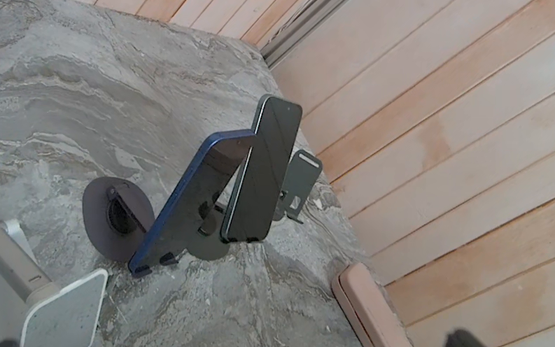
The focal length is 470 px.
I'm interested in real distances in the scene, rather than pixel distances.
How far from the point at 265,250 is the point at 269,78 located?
0.359 meters

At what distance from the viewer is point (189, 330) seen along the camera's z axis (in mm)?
470

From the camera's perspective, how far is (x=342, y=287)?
0.684 metres

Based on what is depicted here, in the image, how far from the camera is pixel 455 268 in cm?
82.3

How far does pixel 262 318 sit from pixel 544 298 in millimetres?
458

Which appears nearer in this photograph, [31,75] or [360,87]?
[31,75]

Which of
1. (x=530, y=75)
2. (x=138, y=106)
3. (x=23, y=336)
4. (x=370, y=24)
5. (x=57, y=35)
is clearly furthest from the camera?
(x=370, y=24)

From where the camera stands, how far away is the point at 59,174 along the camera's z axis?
429 mm

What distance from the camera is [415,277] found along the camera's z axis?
2.814 ft

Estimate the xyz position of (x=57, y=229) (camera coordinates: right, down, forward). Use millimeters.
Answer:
(-193, 44, 405)

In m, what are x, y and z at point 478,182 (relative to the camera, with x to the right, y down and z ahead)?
(0.313, 0.006, 0.792)

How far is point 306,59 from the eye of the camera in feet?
3.004

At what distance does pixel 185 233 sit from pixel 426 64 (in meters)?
0.541

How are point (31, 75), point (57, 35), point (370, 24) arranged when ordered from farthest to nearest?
point (370, 24) → point (57, 35) → point (31, 75)

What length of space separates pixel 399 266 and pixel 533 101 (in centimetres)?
33.1

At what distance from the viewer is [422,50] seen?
0.808 m

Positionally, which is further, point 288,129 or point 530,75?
point 530,75

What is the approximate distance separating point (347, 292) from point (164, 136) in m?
0.319

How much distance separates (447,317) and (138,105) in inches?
23.42

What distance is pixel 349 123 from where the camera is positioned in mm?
890

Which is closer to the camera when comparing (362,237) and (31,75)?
(31,75)

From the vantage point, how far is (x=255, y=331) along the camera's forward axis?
0.537 metres

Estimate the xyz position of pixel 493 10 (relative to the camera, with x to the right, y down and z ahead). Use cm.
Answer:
(33.7, -24.4, 74.7)
